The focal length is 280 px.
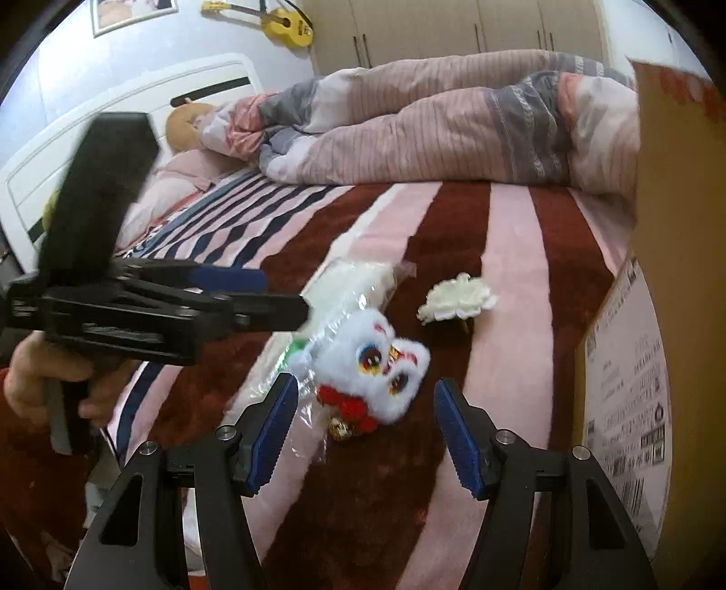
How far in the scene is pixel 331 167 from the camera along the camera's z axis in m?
0.464

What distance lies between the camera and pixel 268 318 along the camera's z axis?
0.133 m

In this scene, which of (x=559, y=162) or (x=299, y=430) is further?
(x=559, y=162)

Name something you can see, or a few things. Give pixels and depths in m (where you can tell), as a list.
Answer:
- white lion-dance plush (379, 363): 0.143 m
- cardboard box (672, 272)
- cream fabric flower (456, 300): 0.167 m

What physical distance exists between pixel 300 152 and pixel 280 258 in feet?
1.107

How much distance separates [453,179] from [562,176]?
191 mm

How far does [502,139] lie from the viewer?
302 mm

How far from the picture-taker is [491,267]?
0.217m

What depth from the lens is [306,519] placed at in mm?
122

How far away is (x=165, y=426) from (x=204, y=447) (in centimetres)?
17.1

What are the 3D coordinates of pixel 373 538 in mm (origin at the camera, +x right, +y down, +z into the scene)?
(6, 119, 110)

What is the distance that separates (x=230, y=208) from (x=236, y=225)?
0.421 ft

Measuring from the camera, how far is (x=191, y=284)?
0.167m

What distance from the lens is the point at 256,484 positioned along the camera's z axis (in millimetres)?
63

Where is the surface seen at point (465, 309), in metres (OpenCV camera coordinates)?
(0.063, 0.000, 0.161)

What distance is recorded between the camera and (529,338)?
0.167 meters

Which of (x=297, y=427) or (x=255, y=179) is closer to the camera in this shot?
(x=297, y=427)

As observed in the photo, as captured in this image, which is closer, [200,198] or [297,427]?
[297,427]
